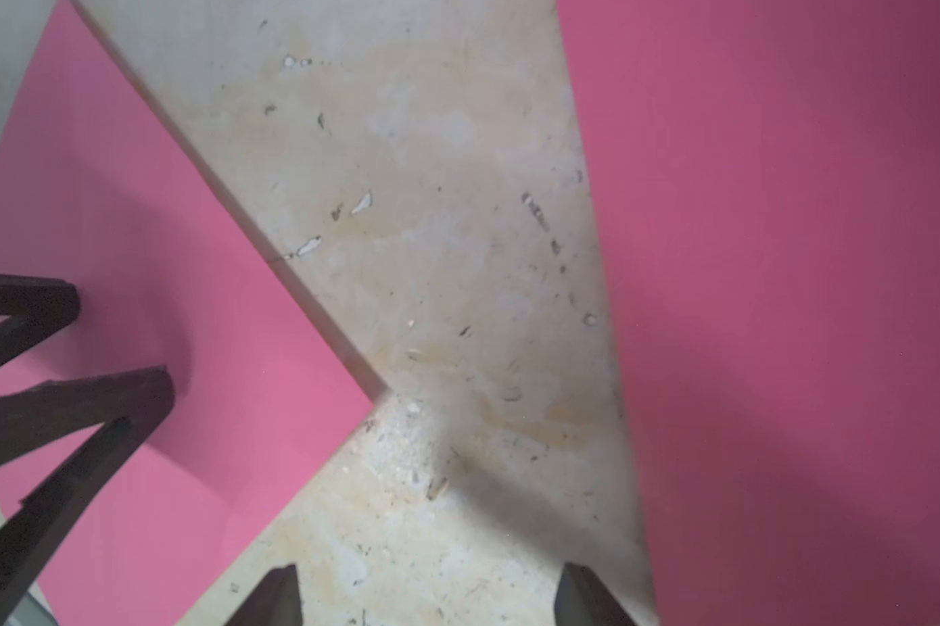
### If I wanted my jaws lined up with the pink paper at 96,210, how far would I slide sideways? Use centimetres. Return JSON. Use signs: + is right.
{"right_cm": -12.6}

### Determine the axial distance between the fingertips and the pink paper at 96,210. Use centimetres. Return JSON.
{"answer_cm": 10.3}

